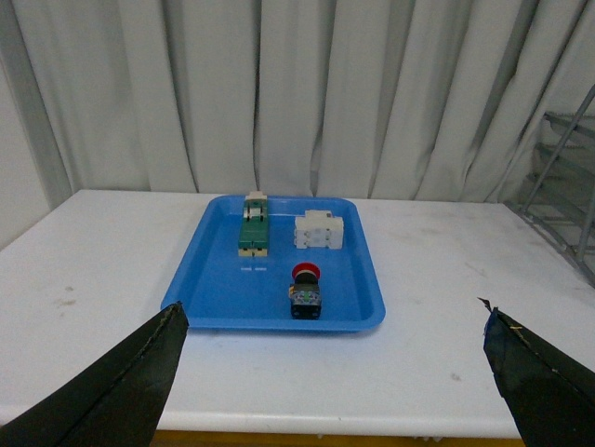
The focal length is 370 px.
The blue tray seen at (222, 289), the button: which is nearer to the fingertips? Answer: the button
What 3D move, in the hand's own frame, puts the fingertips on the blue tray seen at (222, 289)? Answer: 10.9 cm left, 25.3 cm down, 31.8 cm forward
